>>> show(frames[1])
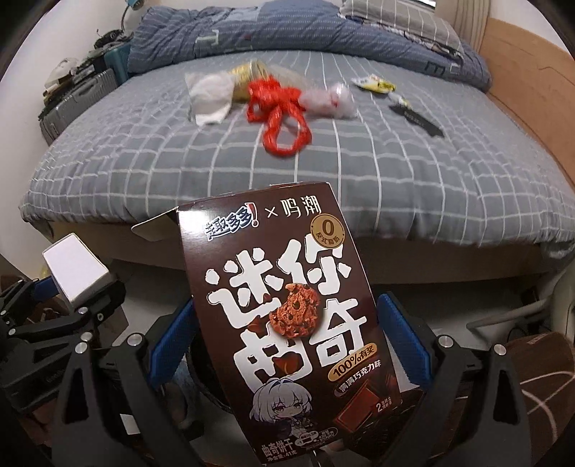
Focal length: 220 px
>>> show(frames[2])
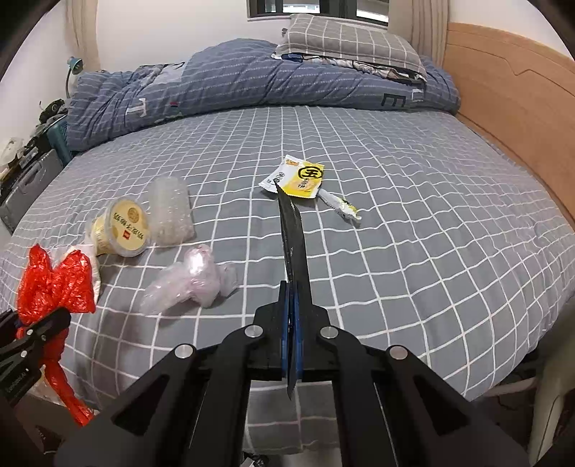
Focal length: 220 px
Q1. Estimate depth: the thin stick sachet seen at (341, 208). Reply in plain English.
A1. The camera is 30.8 centimeters from the thin stick sachet seen at (341, 208).

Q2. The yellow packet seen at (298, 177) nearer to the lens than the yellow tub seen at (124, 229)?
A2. No

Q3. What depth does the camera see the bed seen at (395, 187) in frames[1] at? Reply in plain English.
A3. It's about 23.6 centimeters away.

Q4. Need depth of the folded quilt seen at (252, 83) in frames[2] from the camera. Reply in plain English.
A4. About 67.6 centimeters.

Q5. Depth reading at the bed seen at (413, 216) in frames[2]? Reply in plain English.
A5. It's 30.6 centimeters away.

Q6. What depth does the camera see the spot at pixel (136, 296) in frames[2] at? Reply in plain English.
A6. Maybe 22.0 centimeters.

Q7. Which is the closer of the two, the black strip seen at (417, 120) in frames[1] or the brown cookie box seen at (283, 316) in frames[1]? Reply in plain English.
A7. I'd say the brown cookie box.

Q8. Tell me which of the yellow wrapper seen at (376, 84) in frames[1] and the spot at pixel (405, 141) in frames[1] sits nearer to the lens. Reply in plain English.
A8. The spot at pixel (405, 141) in frames[1] is nearer.

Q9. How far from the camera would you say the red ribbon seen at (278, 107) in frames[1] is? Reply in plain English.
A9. 25.7 centimeters.

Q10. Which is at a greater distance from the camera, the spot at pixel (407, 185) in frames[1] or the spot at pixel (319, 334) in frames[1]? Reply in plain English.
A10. It's the spot at pixel (407, 185) in frames[1].

